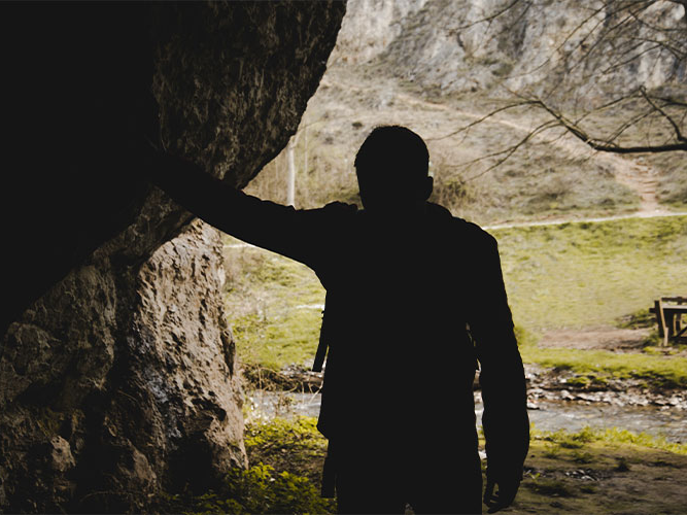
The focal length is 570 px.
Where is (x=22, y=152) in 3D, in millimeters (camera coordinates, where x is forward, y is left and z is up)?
(1784, 1008, 328)

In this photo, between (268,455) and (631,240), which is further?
(631,240)

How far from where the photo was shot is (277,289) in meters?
18.1

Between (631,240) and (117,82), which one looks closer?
(117,82)

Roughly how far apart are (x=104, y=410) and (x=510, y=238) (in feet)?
66.3

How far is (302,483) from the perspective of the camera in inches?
190

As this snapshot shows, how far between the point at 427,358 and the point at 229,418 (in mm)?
3752

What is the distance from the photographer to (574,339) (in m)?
13.7

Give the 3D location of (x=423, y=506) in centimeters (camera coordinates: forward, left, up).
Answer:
(163, -23, -71)

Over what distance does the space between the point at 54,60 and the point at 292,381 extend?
30.1 ft

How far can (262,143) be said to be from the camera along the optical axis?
4215mm

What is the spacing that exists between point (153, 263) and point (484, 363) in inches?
142

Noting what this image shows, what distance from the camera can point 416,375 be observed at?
1.64 m

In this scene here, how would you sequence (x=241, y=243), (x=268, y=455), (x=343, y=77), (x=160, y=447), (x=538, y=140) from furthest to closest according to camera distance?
(x=343, y=77), (x=538, y=140), (x=241, y=243), (x=268, y=455), (x=160, y=447)

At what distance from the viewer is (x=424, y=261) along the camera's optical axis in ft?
5.54

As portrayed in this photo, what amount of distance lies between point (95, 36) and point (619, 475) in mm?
6091

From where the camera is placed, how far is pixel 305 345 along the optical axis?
42.6 ft

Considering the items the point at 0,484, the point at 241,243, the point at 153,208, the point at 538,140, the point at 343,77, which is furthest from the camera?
the point at 343,77

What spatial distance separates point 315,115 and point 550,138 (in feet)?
54.5

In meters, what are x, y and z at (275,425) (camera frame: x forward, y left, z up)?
(6.86, 0.82, -2.03)

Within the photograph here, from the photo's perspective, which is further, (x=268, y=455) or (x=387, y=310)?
(x=268, y=455)

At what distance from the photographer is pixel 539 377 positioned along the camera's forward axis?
10711 mm

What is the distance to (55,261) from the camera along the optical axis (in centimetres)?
208
